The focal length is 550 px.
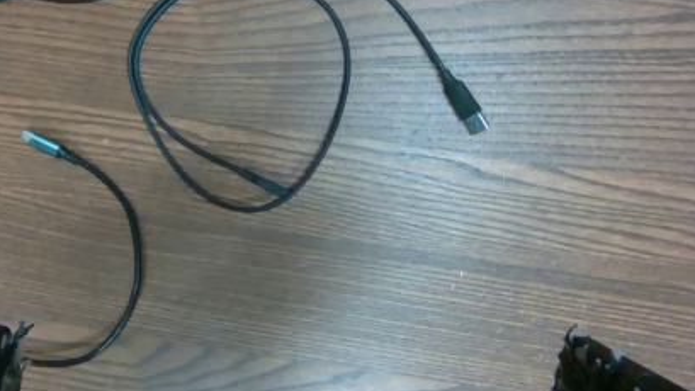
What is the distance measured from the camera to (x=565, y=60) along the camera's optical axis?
40.1 cm

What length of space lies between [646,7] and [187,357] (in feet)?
1.35

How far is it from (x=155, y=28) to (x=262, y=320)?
0.743 ft

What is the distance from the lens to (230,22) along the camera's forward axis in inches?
15.20

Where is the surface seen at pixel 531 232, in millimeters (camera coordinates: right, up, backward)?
(129, -25, -408)

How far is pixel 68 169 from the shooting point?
1.273 ft

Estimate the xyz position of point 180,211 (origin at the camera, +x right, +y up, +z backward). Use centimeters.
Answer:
(-12.2, -1.2, -39.4)

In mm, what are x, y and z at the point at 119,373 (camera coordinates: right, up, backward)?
(-169, -132, -401)

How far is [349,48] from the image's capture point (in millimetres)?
390

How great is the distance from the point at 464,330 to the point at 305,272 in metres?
0.12

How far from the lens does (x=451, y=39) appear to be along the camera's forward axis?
15.56 inches

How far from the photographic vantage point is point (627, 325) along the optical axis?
416mm

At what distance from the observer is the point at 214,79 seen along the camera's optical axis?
38.9cm

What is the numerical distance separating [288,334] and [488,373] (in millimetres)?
147

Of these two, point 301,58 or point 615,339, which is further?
point 615,339

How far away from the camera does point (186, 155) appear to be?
391 mm

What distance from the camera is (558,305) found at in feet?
1.35

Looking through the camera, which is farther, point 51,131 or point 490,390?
point 490,390

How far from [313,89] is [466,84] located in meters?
0.11

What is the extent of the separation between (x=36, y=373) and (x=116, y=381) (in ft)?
0.20
